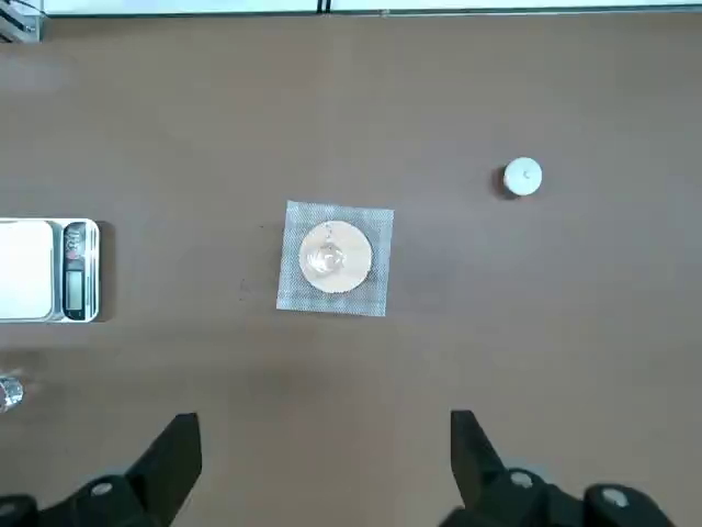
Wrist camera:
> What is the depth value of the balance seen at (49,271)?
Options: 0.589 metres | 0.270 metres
0.589 metres
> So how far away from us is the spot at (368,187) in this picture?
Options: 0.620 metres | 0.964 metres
0.620 metres
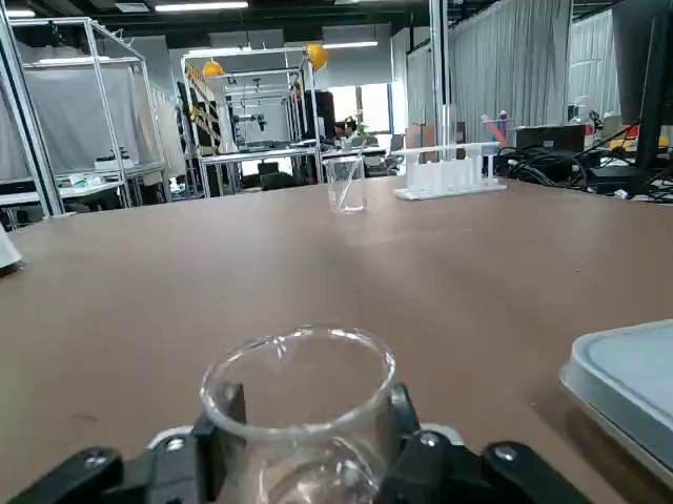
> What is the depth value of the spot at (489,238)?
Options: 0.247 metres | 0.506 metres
0.506 metres
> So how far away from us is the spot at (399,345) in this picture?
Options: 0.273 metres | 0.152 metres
0.273 metres
